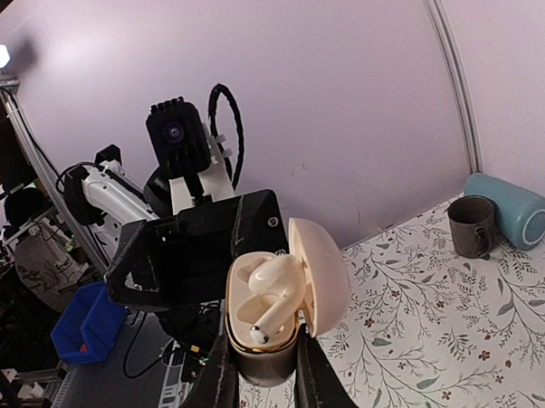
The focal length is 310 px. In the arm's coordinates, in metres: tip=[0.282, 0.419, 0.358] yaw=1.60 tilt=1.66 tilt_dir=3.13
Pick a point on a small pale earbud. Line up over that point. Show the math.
Small pale earbud: at (278, 279)
Going straight down, the gripper lands at: (266, 347)
Error right in the picture ≈ 0.013 m
Error up in the picture ≈ 0.006 m
Picture right, in the arm's axes = (cos(yaw), sin(yaw)) = (cos(1.60), sin(1.60)) = (-0.029, 1.000)
Picture up, in the arm's axes = (-sin(yaw), cos(yaw)) = (-1.000, -0.029)
Move = error right × picture right + error up × picture up = 0.013 × (-0.029, 1.000) + 0.006 × (-1.000, -0.029) = (-0.006, 0.013) m
Goal = tip + move = (0.282, 0.419) + (-0.006, 0.013) = (0.276, 0.432) m
Distance to move = √((-0.006)² + 0.013²) = 0.014 m
Lined up before the move (within 0.02 m)? 0.014 < 0.02, so yes
